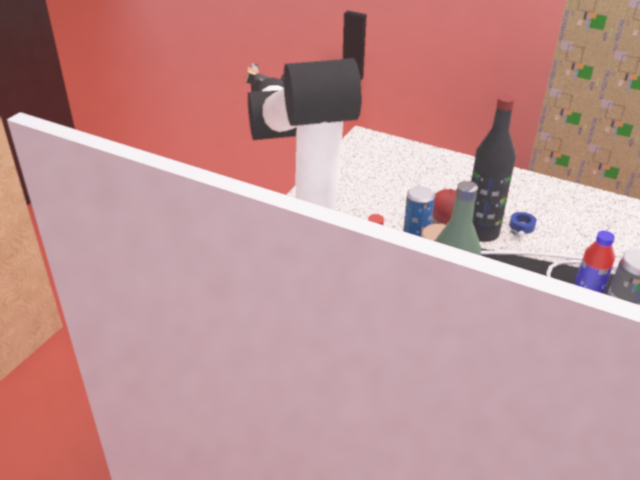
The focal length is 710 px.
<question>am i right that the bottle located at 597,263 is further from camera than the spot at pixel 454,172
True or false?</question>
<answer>False.</answer>
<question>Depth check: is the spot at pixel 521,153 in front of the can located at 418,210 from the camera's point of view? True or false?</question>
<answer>False.</answer>
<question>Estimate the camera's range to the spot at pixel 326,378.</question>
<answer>2.7 feet.</answer>
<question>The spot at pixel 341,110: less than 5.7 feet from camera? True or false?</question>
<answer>True.</answer>
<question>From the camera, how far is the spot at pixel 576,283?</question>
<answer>4.3 feet.</answer>
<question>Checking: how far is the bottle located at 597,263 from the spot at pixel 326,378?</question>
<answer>2.1 feet.</answer>
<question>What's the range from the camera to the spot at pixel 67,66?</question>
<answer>12.1 feet.</answer>
